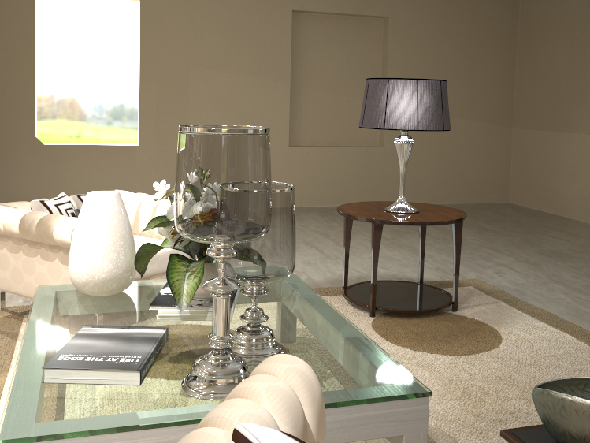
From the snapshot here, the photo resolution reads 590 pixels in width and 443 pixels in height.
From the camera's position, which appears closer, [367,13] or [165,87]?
[165,87]

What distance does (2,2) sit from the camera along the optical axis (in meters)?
5.94

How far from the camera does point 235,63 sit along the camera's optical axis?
6590mm

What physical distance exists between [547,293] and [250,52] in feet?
12.4

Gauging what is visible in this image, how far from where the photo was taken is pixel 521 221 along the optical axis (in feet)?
21.2

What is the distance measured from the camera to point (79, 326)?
280 inches

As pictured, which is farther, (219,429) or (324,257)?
(324,257)

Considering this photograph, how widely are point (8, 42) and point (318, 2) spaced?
2871 mm

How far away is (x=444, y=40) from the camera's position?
7.16m

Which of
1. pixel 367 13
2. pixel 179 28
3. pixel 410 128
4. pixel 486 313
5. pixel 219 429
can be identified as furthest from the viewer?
pixel 367 13

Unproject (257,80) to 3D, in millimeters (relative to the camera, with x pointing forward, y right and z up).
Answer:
(6676, -367, 1367)

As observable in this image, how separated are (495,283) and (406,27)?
3657 millimetres

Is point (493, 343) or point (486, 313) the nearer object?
point (493, 343)

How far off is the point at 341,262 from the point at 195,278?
2448 mm

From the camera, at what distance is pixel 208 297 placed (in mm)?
2510

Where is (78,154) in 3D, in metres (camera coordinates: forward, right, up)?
(6.34, -1.96, 0.61)

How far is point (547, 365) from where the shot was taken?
114 inches

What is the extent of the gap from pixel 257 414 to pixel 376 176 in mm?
6122

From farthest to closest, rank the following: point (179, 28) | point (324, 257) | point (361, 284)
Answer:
point (179, 28) > point (324, 257) > point (361, 284)

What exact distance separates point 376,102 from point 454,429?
5.49ft

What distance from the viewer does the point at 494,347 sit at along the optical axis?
310 cm

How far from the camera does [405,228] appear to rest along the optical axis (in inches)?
236

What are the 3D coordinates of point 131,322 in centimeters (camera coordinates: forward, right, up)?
(689, -157, -96)
